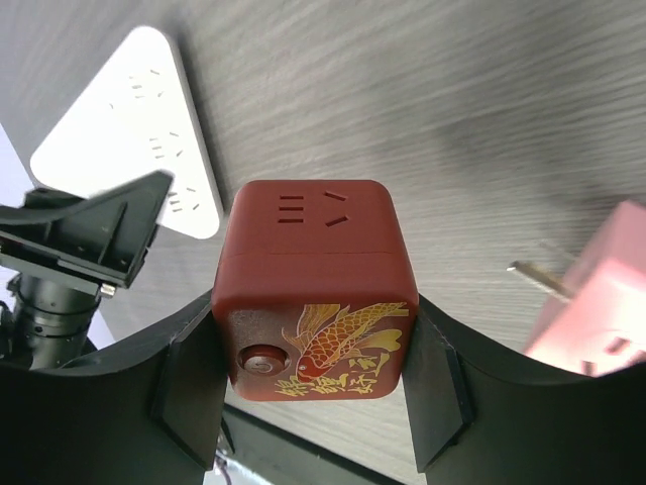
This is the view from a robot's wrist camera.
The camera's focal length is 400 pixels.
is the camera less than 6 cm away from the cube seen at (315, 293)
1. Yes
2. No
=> 2
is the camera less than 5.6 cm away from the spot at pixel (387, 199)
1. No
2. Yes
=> 1
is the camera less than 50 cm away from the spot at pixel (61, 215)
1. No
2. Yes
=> 2
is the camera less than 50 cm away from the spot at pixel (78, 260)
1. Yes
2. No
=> 1
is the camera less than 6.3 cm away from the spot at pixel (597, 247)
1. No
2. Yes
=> 1
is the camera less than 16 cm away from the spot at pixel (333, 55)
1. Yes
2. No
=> 2
